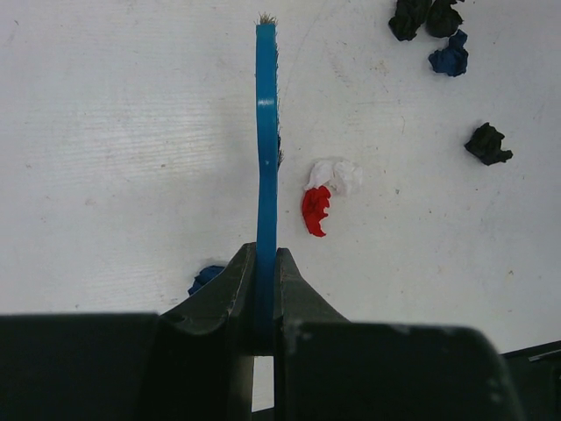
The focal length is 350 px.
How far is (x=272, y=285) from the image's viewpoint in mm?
121

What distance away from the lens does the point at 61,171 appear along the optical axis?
29.7cm

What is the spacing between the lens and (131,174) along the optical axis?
0.31 m

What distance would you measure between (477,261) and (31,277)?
46.6 cm

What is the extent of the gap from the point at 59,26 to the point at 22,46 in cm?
3.3

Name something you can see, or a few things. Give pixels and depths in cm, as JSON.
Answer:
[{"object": "blue brush", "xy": [266, 132], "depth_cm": 14.0}]

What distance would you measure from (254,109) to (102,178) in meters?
0.15

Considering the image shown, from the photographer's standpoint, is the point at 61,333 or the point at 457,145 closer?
the point at 61,333

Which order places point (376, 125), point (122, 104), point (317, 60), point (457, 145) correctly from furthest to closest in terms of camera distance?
point (457, 145)
point (376, 125)
point (317, 60)
point (122, 104)

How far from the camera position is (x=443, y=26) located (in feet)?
1.10

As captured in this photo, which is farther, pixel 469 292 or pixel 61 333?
pixel 469 292

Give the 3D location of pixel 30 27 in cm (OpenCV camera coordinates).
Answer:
(-20.2, -15.2, 27.8)

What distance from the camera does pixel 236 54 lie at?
31.5 centimetres

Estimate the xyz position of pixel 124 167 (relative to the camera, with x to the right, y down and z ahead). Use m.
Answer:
(-0.138, -0.042, 0.308)

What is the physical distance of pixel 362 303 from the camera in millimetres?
379

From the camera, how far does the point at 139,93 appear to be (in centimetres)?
30.2

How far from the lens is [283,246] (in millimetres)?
350

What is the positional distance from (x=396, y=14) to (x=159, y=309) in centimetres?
36.6
